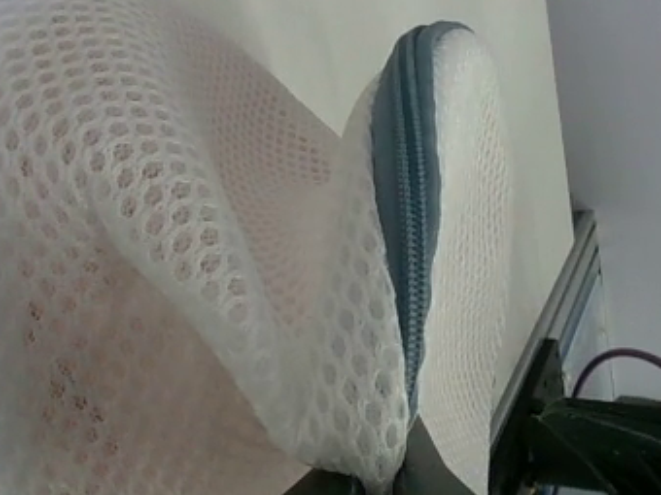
Operator: What is the distance between the camera and pixel <654, 443>? Report lengths in centimeters. Tell me briefly.
Robot: Maybe 27.8cm.
Operator: Between pixel <547, 416> and pixel <510, 68>, which is further from where the shot was taken? Answer in a sentence.
Robot: Pixel <510, 68> is deeper.
Operator: I'm checking: pixel <39, 43> further than 20cm from the camera? (Y/N)
Robot: N
Operator: How far from the camera would you say pixel <59, 37> is? Report lengths in centimeters. Tell me briefly.
Robot: Maybe 13.8cm.
Operator: the depth at pixel <545, 198>? Report lengths in centimeters. Answer in a sentence.
Robot: Its depth is about 63.8cm.
Operator: What distance is there between pixel <59, 37> and pixel <547, 416>? Report lengths in centimeters. Answer in a sentence.
Robot: That's roughly 23.8cm.
